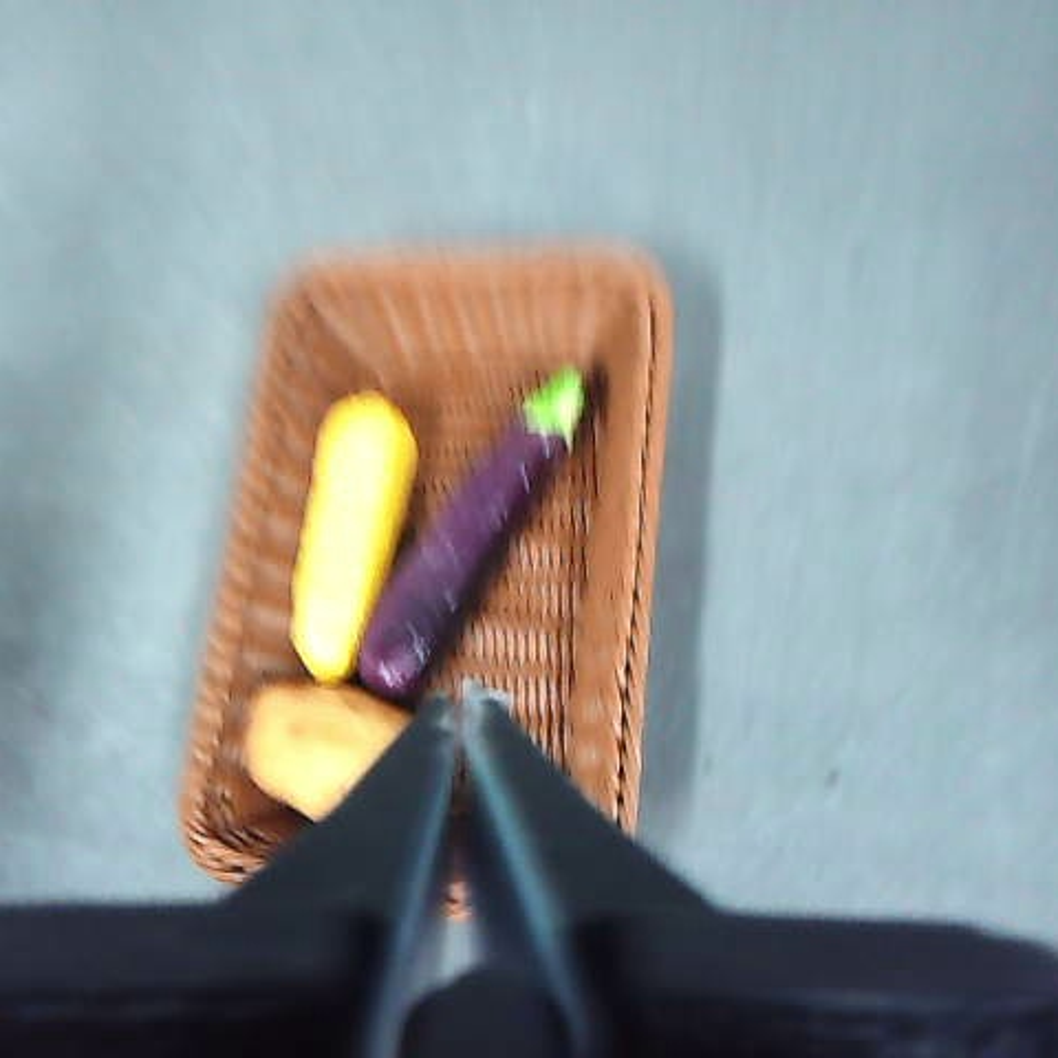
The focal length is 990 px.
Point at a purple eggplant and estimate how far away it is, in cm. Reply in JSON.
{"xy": [466, 541], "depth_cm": 44.7}
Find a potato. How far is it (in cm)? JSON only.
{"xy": [311, 748], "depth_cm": 41.3}
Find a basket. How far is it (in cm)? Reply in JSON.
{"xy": [649, 486], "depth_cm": 42.3}
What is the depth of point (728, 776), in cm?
44.4
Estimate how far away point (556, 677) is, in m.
0.464
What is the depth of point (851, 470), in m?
0.472
